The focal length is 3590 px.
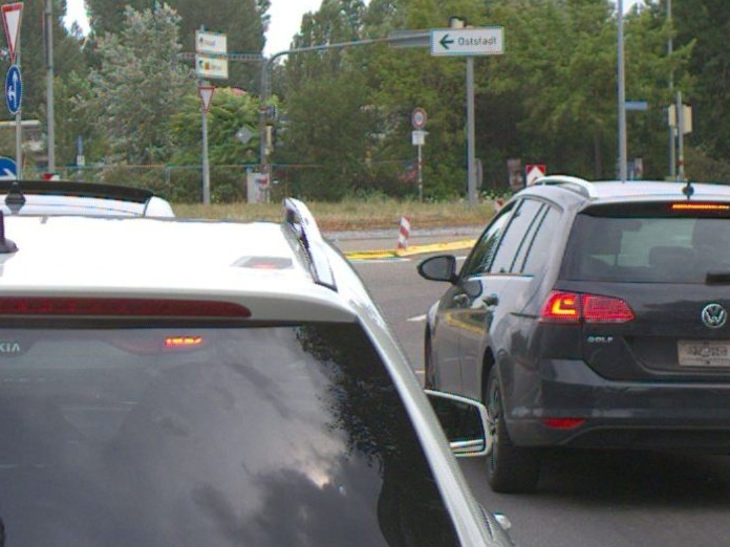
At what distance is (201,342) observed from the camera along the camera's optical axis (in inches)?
202

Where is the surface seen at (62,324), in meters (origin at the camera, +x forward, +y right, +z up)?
(5.07, -0.43, -0.07)

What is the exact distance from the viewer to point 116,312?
16.8 feet

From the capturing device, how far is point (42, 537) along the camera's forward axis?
15.8 feet

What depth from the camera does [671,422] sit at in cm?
1594

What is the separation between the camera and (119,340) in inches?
201

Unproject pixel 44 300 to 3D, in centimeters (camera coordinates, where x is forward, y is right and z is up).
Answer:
(516, -46, -4)

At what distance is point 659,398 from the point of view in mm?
15919

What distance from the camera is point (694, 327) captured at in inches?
628

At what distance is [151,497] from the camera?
5782 mm

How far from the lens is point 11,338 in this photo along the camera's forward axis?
16.7 feet

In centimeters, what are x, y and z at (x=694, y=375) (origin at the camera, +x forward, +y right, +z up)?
(1589, 144, -44)
